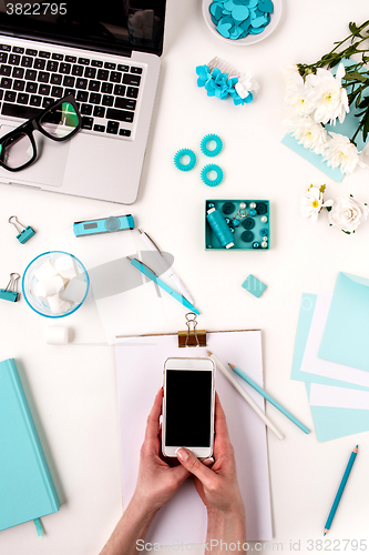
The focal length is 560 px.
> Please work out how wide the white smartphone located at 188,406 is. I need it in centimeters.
The white smartphone located at 188,406 is roughly 6.8 centimeters across.
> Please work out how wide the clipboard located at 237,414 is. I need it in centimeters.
The clipboard located at 237,414 is roughly 20.9 centimeters across.
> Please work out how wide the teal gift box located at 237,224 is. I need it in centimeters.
The teal gift box located at 237,224 is roughly 9.4 centimeters across.
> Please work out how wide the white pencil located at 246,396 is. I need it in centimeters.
The white pencil located at 246,396 is roughly 0.7 centimeters across.
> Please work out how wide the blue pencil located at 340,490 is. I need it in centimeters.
The blue pencil located at 340,490 is roughly 0.7 centimeters across.
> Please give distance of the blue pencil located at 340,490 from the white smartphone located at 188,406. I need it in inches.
The Euclidean distance from the blue pencil located at 340,490 to the white smartphone located at 188,406 measures 10.1 inches.
